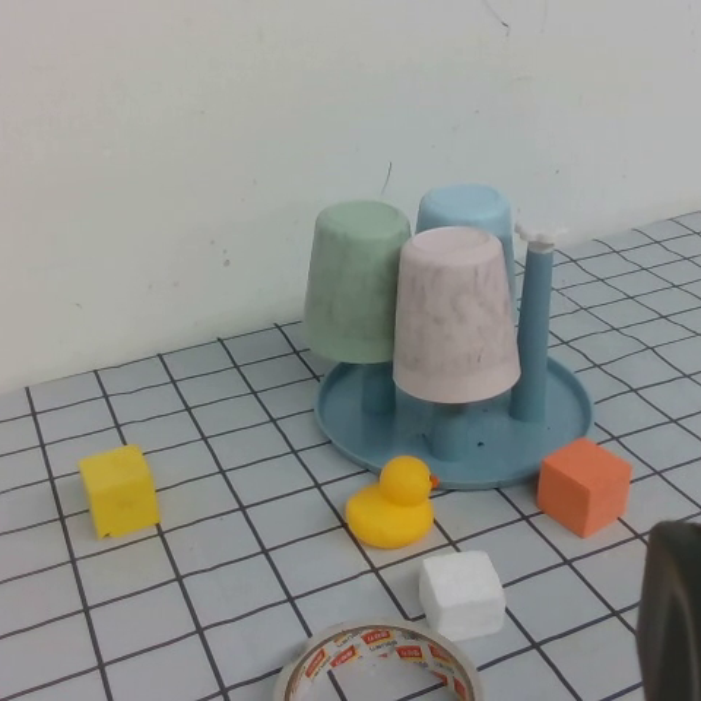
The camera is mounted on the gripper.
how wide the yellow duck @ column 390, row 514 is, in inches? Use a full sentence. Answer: The breadth of the yellow duck @ column 390, row 514 is about 2.1 inches.
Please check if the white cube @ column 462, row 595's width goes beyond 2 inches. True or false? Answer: false
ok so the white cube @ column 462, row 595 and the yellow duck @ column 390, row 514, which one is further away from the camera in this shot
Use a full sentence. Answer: In this photo, of the white cube @ column 462, row 595 and the yellow duck @ column 390, row 514, the more distant one is the yellow duck.
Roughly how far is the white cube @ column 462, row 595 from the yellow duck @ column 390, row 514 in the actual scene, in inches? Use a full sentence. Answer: Taking depth into account, the white cube @ column 462, row 595 and the yellow duck @ column 390, row 514 are 3.1 inches apart.
